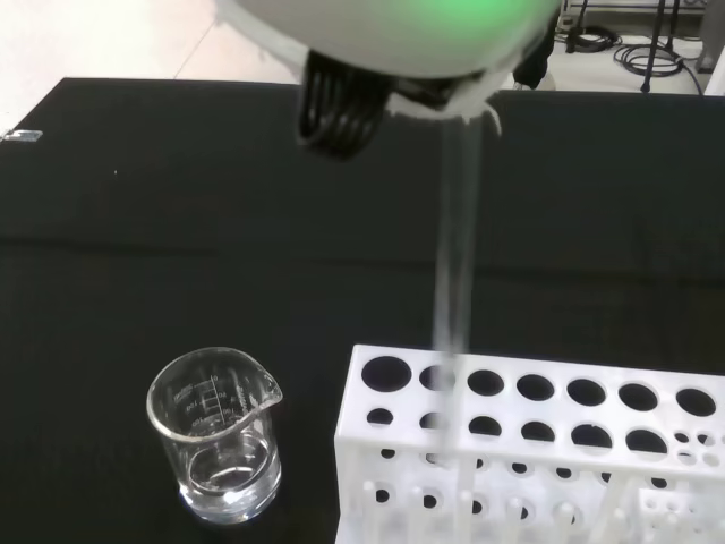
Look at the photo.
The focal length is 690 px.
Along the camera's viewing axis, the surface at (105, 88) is 894 mm out.
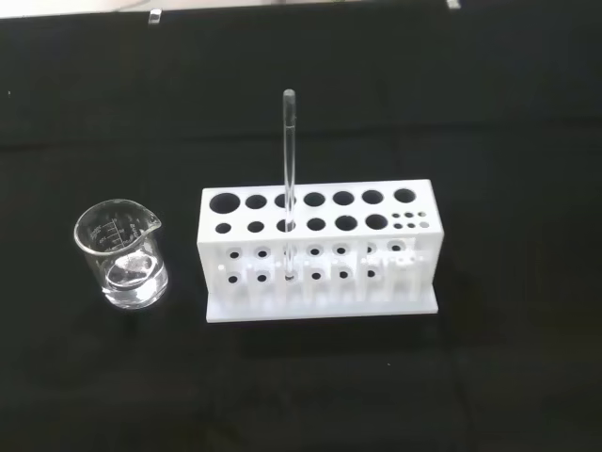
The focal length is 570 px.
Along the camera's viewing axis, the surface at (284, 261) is 561 mm out.
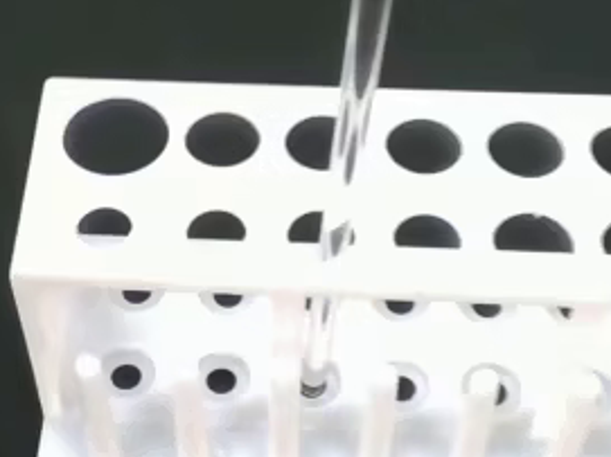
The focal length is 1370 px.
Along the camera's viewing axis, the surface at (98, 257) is 364 mm out.
